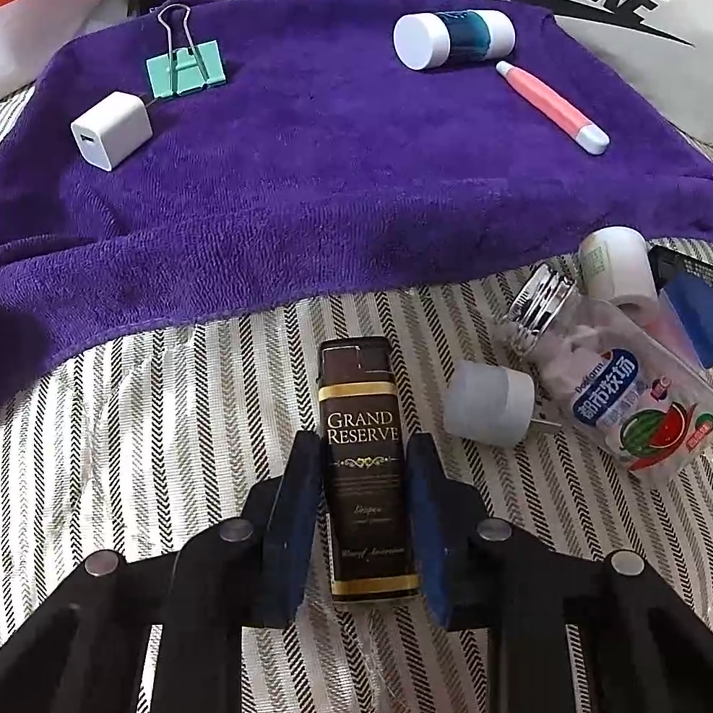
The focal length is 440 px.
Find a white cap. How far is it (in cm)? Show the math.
Pixel: (487, 400)
Edges: (480, 442), (499, 366)
Size in pixels = √((499 - 480)² + (442 - 366)²) = 78 px
Real size ≈ 2.2 cm
Depth = focal length · real size / size in pixels = 440 · 2.2 / 78 = 12.4 cm
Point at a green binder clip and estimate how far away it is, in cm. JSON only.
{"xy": [194, 68], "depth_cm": 19.9}
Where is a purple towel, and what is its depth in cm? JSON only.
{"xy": [331, 169], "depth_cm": 17.9}
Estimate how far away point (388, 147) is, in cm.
18.9
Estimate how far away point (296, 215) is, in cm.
12.2
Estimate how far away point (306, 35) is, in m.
0.235
